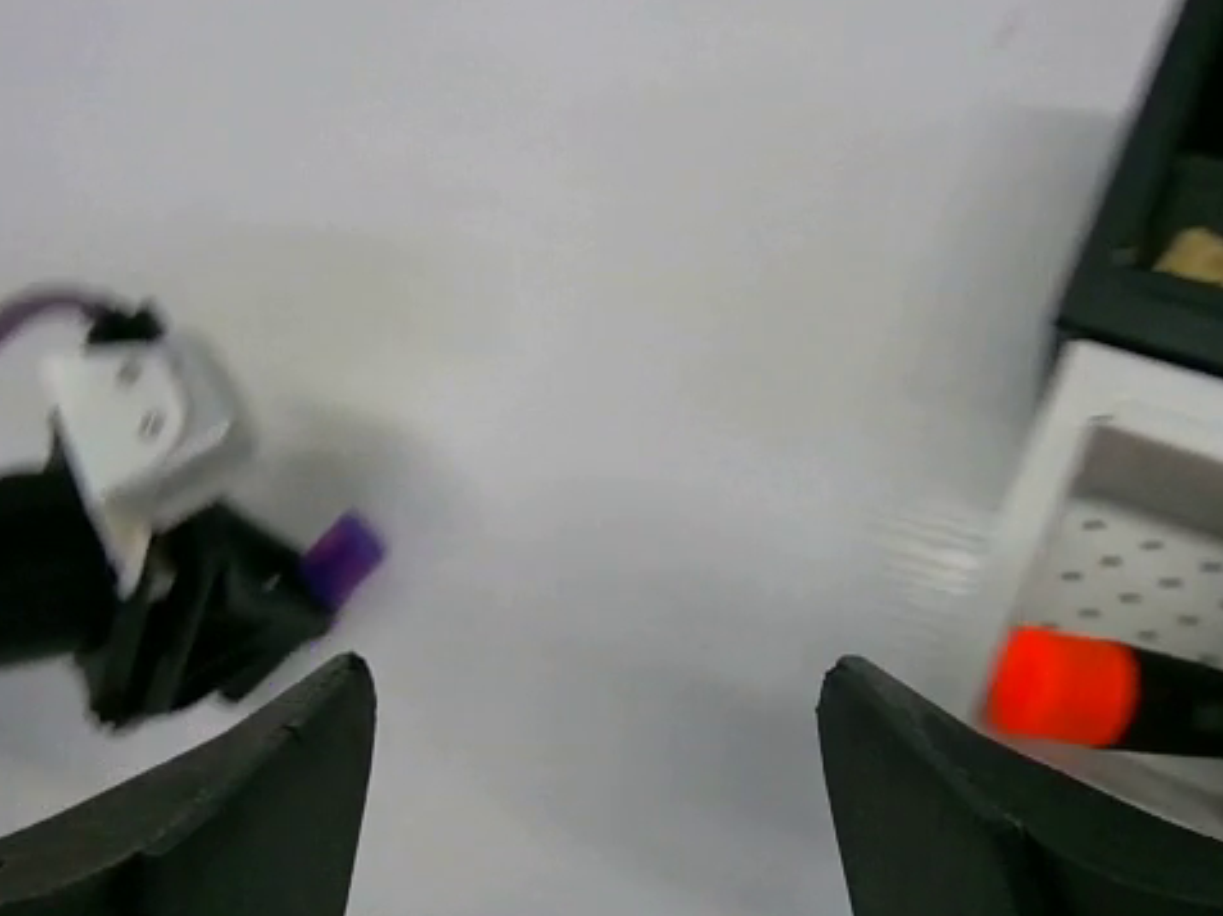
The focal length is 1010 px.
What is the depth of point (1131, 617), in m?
0.304
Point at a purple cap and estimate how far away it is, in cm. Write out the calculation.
Location: (342, 555)
Edges: (311, 593), (372, 527)
Size in pixels = √((372 − 311)² + (593 − 527)²) = 90 px
Real size ≈ 3.7 cm
Depth = focal length × real size / size in pixels = 1010 × 3.7 / 90 = 41.5 cm
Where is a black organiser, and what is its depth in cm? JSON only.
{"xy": [1214, 324], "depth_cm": 21.0}
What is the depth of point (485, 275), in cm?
42.9
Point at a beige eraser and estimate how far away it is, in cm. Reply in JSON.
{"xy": [1214, 260], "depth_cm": 29.3}
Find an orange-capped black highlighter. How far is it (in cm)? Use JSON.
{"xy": [1124, 696], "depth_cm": 24.3}
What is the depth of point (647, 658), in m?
0.386
